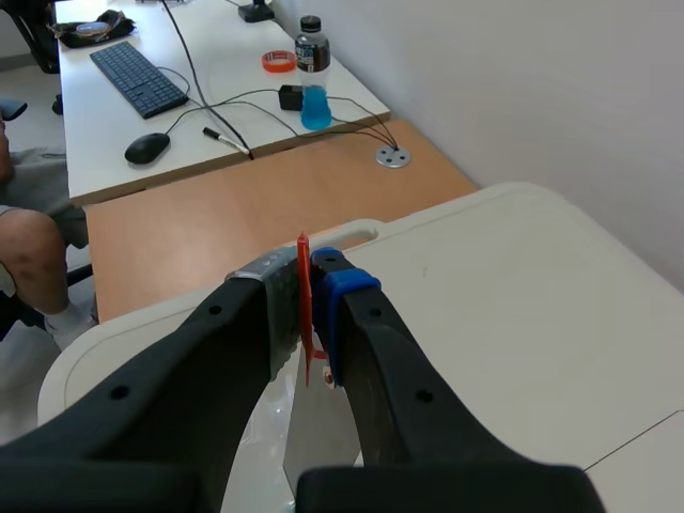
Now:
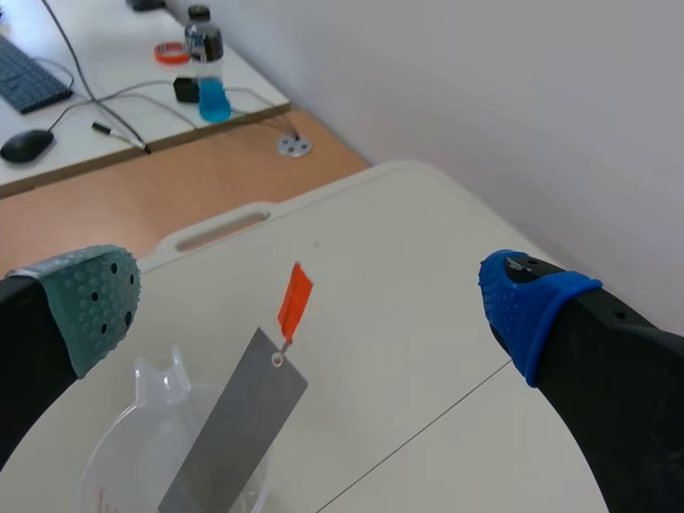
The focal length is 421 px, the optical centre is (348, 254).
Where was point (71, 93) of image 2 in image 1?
[187, 99]
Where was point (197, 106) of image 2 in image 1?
[299, 114]
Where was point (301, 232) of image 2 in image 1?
[410, 255]
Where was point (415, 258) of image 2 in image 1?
[533, 293]
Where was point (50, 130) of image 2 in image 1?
[167, 134]
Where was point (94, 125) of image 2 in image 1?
[205, 130]
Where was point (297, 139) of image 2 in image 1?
[396, 149]
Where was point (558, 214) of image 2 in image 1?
out of view
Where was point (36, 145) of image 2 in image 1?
[155, 148]
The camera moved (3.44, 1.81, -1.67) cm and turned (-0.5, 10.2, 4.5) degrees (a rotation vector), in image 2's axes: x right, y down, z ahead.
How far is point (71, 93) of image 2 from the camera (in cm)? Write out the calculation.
Same point in image 1: (187, 99)
Lens distortion: small
Without the rotation = (187, 99) rotated by (0.5, -10.2, -4.5) degrees = (80, 98)
Parallax in x = 80 - 71 = 9 px, too small to triangulate
Depth ≈ 92.2 cm
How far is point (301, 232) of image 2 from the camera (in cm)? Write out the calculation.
Same point in image 1: (410, 255)
Lens distortion: small
Without the rotation = (410, 255) rotated by (0.5, -10.2, -4.5) degrees = (334, 249)
Parallax in x = 334 - 301 = 33 px
Pixels from centre = 334 - 348 = -14 px
Depth = (focal length * move right - pixels from centre * move ahead) / parallax = (421 * 3.44 - (-14) * (-1.67)) / 33 = (1448.24 - 23.38) / 33 = 1424.86 / 33 = 43.2 cm
